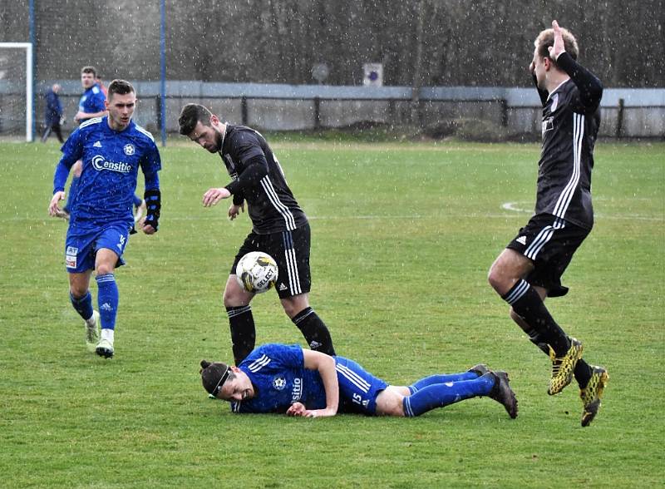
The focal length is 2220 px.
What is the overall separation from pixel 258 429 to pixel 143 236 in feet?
68.0

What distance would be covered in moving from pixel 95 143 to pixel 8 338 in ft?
6.39

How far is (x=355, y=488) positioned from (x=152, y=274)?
51.1 ft

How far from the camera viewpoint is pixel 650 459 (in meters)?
11.6

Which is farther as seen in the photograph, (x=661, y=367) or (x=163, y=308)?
(x=163, y=308)

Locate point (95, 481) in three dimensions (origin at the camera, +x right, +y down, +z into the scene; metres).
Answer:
(-1.14, 1.13, 10.61)

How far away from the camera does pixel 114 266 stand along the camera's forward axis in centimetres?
1695

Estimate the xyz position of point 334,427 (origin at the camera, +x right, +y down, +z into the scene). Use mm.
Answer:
(12, 1050, 12750)

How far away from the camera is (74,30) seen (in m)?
75.4

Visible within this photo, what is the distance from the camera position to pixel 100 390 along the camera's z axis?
47.8 ft

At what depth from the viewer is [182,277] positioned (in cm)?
2537

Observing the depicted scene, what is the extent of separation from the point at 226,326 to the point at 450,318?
88.1 inches

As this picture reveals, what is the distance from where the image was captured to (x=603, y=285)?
2458 centimetres

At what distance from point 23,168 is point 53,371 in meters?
40.1

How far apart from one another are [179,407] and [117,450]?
6.75ft

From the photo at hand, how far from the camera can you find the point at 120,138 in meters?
17.3

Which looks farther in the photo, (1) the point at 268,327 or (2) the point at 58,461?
(1) the point at 268,327

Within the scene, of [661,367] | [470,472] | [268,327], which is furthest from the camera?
[268,327]

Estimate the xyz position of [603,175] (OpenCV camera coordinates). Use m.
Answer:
(6.94, -1.78, 56.78)

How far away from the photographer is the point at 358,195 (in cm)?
4637

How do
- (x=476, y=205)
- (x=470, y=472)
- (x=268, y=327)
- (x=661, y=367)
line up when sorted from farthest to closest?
(x=476, y=205), (x=268, y=327), (x=661, y=367), (x=470, y=472)

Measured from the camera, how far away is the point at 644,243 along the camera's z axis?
1257 inches

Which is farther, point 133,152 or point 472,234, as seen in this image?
point 472,234
